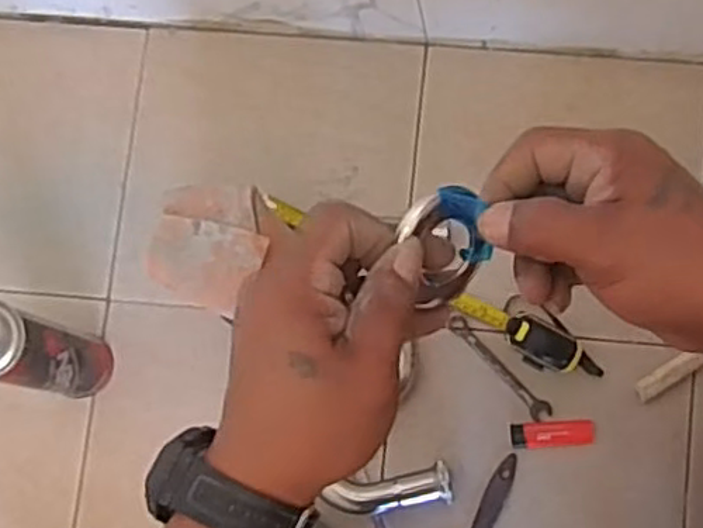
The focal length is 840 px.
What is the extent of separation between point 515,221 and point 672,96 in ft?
1.953

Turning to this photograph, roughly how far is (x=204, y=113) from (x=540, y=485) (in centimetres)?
51.1

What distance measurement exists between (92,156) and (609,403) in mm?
606

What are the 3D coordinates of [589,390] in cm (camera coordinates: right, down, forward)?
(23.7, 12.5, 80.1)

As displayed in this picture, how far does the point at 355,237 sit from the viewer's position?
0.367 metres

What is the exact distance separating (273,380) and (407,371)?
506 mm

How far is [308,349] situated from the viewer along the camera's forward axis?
1.115ft

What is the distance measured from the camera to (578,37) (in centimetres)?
87.7

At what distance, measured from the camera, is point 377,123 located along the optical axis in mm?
934

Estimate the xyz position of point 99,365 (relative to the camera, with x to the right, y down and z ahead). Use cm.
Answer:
(-24.9, 10.8, 91.5)

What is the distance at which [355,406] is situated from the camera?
340 mm

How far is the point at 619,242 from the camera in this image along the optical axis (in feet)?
1.047

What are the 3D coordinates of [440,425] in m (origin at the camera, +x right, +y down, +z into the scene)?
(0.091, 0.162, 0.828)

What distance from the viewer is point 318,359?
340 millimetres

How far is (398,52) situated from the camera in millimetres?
953

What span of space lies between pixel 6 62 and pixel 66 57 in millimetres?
66

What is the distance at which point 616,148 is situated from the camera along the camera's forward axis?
34.2cm

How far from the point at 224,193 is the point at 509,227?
1.481ft
